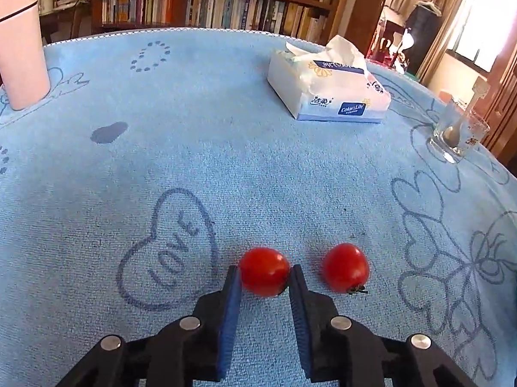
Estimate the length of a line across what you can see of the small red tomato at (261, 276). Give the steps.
Actual size ≈ 2.5 cm
Edges: (258, 295), (268, 247)
Size in pixels = √((268 − 258)² + (295 − 247)²) = 49 px
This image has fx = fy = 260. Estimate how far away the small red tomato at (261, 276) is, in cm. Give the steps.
Distance = focal length × actual size / size in pixels = 260 × 2.5 / 49 = 13.3 cm
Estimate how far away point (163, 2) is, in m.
1.073
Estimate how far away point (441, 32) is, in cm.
280.1
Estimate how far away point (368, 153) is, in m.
0.241
